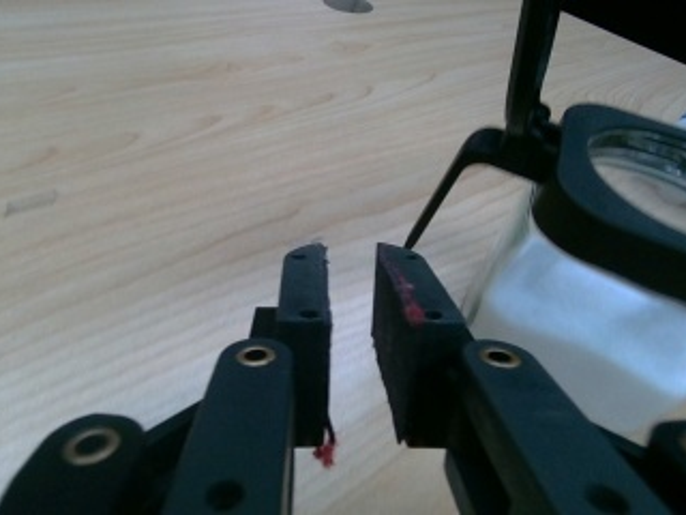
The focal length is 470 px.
[request] Which is farther away in this picture, the spot at [354, 335] or the spot at [324, 226]? Reply in plain English.
[reply] The spot at [324, 226] is further away.
[request] Who's farther from the camera here, the spot at [534, 303] or the spot at [472, 54]? Reply in plain English.
[reply] The spot at [472, 54] sits farther back.
[request] How far does the spot at [324, 226] sit from the spot at [534, 303]? No need to be exact. Reply in plain English.
[reply] I'd say 10 centimeters.
[request] Give the depth of the spot at [48, 185] relative to the camera. No need to be exact. Reply in plain English.
[reply] The spot at [48, 185] sits about 21 centimeters away.
[request] Estimate the camera's range to the spot at [657, 155]. No need to be exact. Reply in plain English.
[reply] It's roughly 16 centimeters from the lens.
[request] Estimate depth: the spot at [562, 22]. No need to be exact. Reply in plain English.
[reply] Approximately 51 centimeters.
